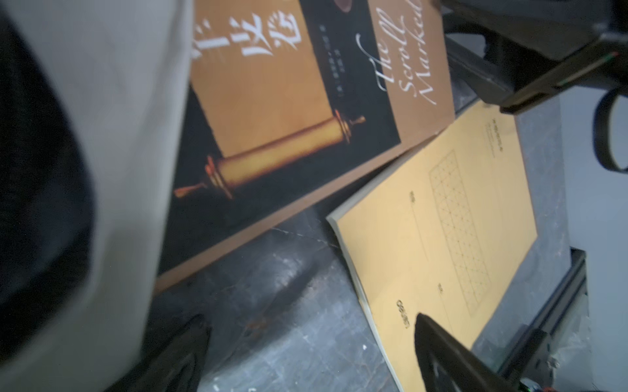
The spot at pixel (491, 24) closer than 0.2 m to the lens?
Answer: Yes.
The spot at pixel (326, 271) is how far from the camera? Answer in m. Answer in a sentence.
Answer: The depth is 0.129 m.
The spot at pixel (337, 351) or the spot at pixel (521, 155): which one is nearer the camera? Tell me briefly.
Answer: the spot at pixel (337, 351)
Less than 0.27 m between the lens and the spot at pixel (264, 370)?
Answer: Yes.
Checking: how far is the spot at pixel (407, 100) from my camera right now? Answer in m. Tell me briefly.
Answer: About 0.142 m from the camera.
